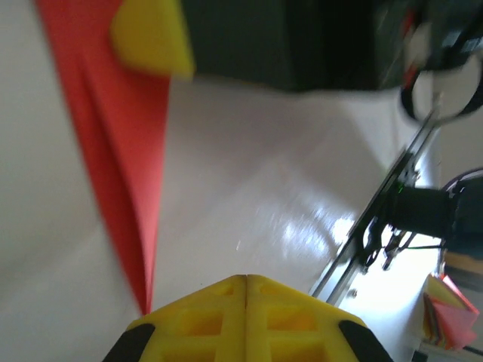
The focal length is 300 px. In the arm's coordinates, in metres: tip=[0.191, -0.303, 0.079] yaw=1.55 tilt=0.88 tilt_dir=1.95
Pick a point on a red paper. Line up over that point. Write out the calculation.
Red paper: at (118, 105)
Where the gripper would land: (142, 244)
Offset right in the picture ~ -0.008 m
Offset up in the picture ~ 0.063 m
Picture right, in the arm's axes = (cos(yaw), sin(yaw)) = (cos(1.55), sin(1.55)) = (0.021, 1.000)
Picture up, in the arm's axes = (-sin(yaw), cos(yaw)) = (-1.000, 0.021)
Move = offset right * picture right + offset up * picture up = -0.008 * (0.021, 1.000) + 0.063 * (-1.000, 0.021) = (-0.063, -0.007) m
Target = tip + move = (0.191, -0.303) + (-0.063, -0.007) = (0.128, -0.310) m
Distance to move = sqrt((-0.063)**2 + (-0.007)**2) = 0.063 m
Already lined up (within 0.02 m)? 0.063 >= 0.02, so no
